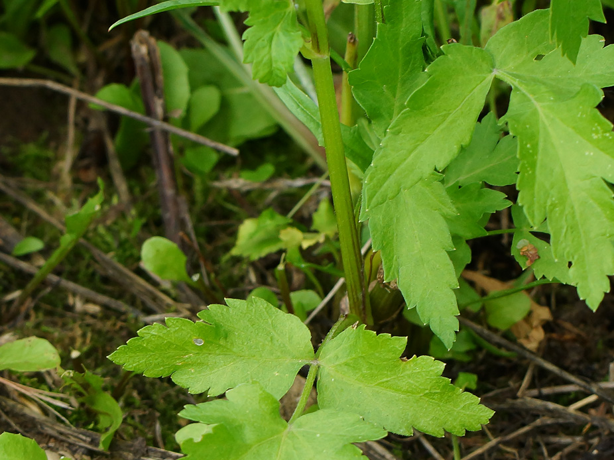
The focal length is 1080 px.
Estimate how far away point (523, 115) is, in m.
0.250
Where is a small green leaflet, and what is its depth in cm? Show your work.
Pixel: (419, 183)
Opposite edges: (409, 305), (445, 47)
Apparent size = √((445 − 409)² + (305 − 47)²) = 260 px
Actual size ≈ 6.1 cm
Distance from the camera = focal length × actual size / apparent size = 1080 × 6.1 / 260 = 25.3 cm
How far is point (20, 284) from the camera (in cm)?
35.1
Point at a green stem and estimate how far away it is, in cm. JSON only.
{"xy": [330, 125], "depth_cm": 26.4}
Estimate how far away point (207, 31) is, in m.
0.400
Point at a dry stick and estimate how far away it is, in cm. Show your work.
Pixel: (158, 136)
Opposite edges: (142, 29), (180, 247)
Apparent size = √((180 − 142)² + (247 − 29)²) = 221 px
Actual size ≈ 7.4 cm
Distance from the camera = focal length × actual size / apparent size = 1080 × 7.4 / 221 = 36.2 cm
